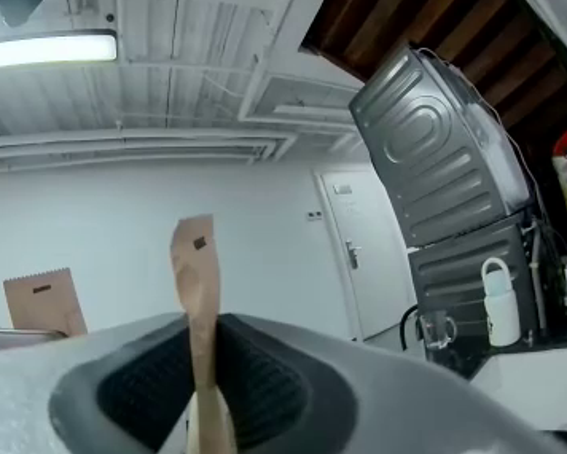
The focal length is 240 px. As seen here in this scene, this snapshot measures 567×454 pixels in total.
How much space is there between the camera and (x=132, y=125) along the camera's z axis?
76.38 inches

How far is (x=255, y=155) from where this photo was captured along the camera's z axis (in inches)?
102.93

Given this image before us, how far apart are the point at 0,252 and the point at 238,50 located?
2.858m

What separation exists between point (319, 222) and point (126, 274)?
2118 millimetres

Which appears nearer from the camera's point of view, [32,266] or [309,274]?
[32,266]

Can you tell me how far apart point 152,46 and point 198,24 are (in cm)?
39.0

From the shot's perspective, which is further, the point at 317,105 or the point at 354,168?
the point at 354,168

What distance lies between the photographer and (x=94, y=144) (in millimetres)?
1570

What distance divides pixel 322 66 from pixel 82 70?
1.978 meters

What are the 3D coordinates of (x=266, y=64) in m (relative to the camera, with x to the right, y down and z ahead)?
(-0.060, -1.168, 1.530)

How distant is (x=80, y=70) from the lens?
115.3 cm

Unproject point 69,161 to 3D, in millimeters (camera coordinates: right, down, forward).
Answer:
(-1997, -587, 1617)

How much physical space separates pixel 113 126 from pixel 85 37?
126.5 centimetres

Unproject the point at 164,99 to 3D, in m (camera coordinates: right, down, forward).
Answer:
(-1.038, -1.177, 1.816)

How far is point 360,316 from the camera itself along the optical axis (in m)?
2.800

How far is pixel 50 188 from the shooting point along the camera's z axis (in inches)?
61.51

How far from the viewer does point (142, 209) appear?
199.2 centimetres

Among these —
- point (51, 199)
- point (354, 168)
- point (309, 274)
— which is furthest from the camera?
point (354, 168)

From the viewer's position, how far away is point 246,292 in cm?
228.1

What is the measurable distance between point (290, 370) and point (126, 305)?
2237 millimetres

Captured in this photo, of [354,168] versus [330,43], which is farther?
[354,168]

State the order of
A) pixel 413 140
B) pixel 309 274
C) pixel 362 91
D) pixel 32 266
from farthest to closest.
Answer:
1. pixel 309 274
2. pixel 32 266
3. pixel 362 91
4. pixel 413 140

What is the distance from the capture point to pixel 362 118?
126.1 cm
